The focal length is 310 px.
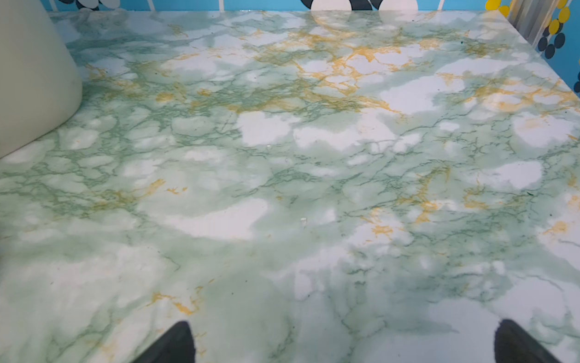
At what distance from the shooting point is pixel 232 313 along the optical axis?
180 mm

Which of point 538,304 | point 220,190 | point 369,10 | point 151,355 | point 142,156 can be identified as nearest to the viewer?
point 151,355

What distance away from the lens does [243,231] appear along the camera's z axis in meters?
0.211

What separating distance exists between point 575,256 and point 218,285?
219 millimetres

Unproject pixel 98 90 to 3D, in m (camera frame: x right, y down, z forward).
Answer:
(-0.174, -0.081, 0.321)

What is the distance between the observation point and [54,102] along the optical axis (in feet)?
0.895

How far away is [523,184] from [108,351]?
10.81 inches

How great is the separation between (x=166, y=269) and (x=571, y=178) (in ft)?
0.952

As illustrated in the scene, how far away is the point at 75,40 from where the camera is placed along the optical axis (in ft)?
1.263

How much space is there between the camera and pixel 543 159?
21.8 cm

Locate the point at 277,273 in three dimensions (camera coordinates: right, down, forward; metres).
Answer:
(-0.005, 0.050, 0.190)

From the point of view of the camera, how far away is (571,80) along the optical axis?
32.2 cm

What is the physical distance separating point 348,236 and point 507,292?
0.097 metres

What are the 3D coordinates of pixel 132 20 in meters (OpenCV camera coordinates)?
(-0.189, -0.188, 0.410)

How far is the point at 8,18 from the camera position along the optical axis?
228 millimetres

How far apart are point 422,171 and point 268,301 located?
0.138 meters

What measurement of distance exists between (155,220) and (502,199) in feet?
0.785

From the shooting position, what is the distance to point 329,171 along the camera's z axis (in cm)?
23.2

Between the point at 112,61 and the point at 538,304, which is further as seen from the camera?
the point at 112,61

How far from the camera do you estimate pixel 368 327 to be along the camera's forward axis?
6.52 inches

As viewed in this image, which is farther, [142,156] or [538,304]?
[142,156]

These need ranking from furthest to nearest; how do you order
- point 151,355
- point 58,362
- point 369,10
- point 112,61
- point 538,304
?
point 369,10
point 112,61
point 58,362
point 538,304
point 151,355

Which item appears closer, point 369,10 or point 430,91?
point 430,91
